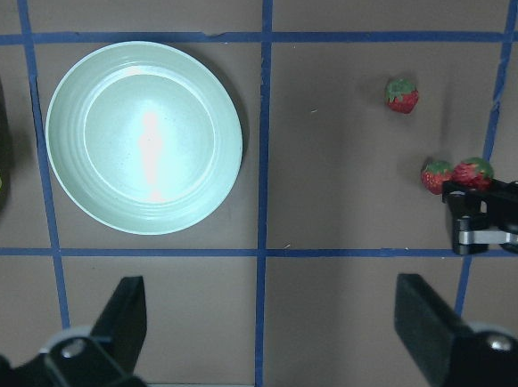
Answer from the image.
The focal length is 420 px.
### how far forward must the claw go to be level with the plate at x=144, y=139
0.288 m

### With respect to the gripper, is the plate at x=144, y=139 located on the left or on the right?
left

